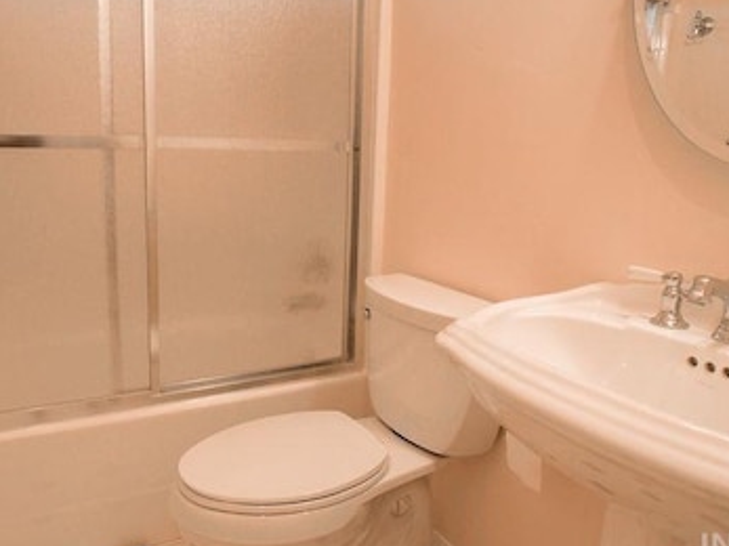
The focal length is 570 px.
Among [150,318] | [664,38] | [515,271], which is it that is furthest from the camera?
[150,318]

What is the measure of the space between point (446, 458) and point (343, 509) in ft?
1.14

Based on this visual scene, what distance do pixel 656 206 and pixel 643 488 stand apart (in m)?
0.59

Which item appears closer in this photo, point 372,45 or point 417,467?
point 417,467

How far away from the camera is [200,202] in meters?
1.56

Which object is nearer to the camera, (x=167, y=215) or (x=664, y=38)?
(x=664, y=38)

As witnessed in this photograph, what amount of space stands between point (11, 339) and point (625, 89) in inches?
59.7

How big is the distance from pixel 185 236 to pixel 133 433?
553 mm

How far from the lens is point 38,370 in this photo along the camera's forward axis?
145 centimetres

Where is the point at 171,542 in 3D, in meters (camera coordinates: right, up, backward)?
(-0.55, -0.76, -1.62)

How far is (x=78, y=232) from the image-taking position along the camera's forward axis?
1423 millimetres

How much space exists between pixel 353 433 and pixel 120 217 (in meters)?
0.82

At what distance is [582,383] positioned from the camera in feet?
2.20

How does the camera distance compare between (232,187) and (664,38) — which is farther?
(232,187)

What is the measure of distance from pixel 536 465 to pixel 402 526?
0.59m

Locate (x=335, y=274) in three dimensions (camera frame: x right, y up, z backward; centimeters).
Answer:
(-10, 0, -183)

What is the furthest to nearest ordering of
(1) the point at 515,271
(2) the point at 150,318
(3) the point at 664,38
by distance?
1. (2) the point at 150,318
2. (1) the point at 515,271
3. (3) the point at 664,38

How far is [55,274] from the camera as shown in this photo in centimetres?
142

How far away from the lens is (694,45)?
955mm

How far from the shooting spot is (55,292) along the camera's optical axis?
56.4 inches

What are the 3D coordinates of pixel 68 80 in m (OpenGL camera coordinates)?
(-0.74, 0.48, -1.34)

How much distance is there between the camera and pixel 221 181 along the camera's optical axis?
158 cm

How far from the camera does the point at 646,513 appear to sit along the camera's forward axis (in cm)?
67
